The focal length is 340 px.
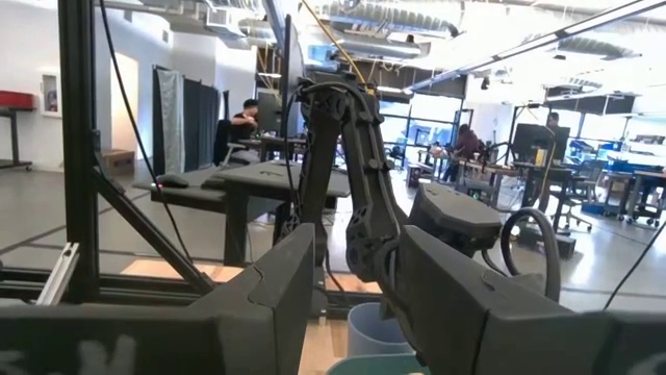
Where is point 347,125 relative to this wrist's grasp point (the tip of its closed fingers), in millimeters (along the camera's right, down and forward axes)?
(10, -98, 311)

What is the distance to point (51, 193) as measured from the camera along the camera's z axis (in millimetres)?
3967

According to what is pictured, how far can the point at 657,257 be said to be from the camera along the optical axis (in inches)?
152.44

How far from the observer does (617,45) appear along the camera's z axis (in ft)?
13.849

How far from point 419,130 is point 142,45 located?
443.7 cm

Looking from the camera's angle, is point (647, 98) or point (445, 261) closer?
point (445, 261)

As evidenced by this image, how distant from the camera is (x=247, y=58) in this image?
539.0 cm

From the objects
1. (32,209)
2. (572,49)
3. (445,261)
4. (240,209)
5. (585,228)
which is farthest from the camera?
(585,228)

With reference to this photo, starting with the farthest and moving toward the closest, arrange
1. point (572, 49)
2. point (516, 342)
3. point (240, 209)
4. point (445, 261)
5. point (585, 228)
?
point (585, 228) > point (572, 49) > point (240, 209) > point (445, 261) > point (516, 342)

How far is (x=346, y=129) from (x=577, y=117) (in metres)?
5.925

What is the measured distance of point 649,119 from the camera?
190.57 inches

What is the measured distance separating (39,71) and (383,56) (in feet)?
15.788

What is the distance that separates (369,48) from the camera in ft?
17.110

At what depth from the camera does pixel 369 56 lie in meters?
5.339

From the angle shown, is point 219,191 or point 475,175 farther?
point 475,175

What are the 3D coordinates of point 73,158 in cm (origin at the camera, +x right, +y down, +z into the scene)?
(-39.9, -4.8, 51.8)

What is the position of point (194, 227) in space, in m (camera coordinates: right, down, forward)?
(-1.384, 0.386, 3.409)

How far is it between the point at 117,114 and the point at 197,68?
1371 mm

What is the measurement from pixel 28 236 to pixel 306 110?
3.408 meters

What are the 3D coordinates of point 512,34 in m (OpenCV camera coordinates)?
(2.390, -2.026, 4.363)

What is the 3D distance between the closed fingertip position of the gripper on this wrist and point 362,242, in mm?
245

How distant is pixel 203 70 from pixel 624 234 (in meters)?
6.664

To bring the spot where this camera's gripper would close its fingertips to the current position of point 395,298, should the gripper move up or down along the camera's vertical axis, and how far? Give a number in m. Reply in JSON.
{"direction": "down", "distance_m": 0.080}

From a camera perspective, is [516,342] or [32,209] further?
[32,209]

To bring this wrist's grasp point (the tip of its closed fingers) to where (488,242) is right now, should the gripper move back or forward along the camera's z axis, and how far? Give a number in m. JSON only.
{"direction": "forward", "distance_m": 0.158}

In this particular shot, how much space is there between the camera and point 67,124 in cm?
50.6

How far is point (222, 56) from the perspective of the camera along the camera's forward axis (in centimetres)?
537.6
